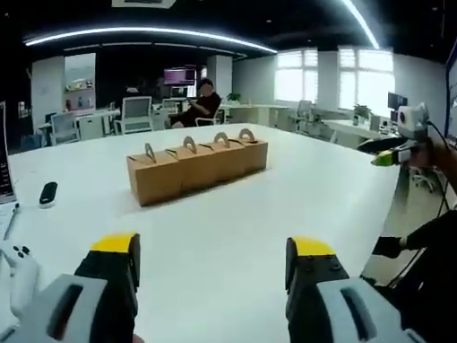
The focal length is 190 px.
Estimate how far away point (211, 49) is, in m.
5.44
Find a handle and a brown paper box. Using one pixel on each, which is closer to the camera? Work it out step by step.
Handle: at (219, 136), depth ≈ 51.2 cm
Brown paper box: at (155, 172), depth ≈ 36.2 cm
Depths: 36.2 < 51.2
Answer: brown paper box
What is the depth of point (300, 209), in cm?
34.8
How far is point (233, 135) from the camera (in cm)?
102.5
